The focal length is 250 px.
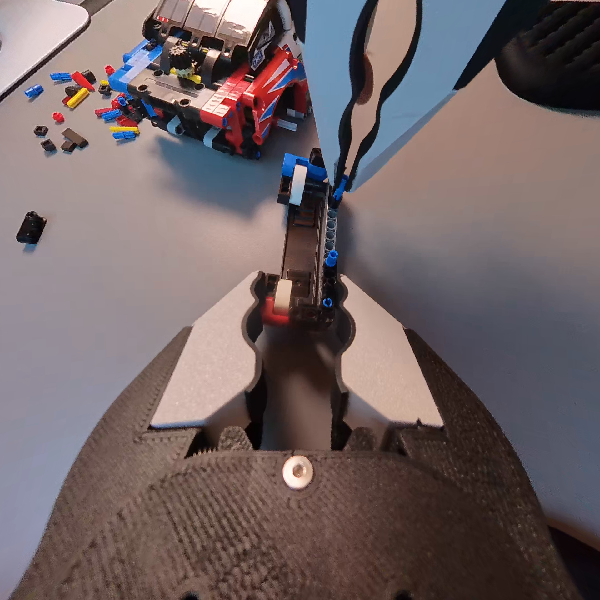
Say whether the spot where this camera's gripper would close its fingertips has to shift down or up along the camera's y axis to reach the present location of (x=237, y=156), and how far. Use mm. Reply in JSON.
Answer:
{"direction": "up", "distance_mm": 102}

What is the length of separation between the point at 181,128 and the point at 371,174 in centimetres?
15.6

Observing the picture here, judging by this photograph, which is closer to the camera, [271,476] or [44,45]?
[271,476]

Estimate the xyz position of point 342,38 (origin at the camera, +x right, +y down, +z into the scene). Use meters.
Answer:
(0.015, -0.094, 0.091)

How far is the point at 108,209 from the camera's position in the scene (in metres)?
0.19

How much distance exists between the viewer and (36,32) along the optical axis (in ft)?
0.85

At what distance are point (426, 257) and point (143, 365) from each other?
0.19 meters

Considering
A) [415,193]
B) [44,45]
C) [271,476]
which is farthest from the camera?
[44,45]

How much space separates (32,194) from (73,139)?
0.06 m

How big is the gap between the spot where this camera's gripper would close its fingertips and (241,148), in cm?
10.3

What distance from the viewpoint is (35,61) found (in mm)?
242

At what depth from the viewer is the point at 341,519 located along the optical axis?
0.145ft

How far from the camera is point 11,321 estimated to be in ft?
0.52

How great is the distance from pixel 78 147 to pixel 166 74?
0.11 metres

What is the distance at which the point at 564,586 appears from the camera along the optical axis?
4.0 cm

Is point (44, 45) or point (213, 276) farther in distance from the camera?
point (44, 45)

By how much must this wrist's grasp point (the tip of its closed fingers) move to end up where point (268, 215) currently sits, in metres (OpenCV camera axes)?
(-0.023, -0.048, 0.032)

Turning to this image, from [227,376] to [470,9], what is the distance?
13.3cm

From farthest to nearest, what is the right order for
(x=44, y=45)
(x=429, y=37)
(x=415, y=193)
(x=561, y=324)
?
(x=44, y=45), (x=415, y=193), (x=561, y=324), (x=429, y=37)

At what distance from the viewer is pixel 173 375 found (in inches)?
2.94

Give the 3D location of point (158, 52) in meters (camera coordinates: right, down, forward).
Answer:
(-0.098, -0.171, 0.174)

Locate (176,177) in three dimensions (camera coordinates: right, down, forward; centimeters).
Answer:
(-9.7, -9.6, 19.7)

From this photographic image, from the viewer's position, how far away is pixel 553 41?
21.7 centimetres

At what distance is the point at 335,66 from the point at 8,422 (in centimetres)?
23.8

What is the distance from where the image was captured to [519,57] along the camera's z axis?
0.22 meters

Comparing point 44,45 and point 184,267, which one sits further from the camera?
point 44,45

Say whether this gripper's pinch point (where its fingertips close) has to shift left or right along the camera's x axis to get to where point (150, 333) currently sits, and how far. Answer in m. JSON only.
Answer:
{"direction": "left", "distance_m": 0.092}
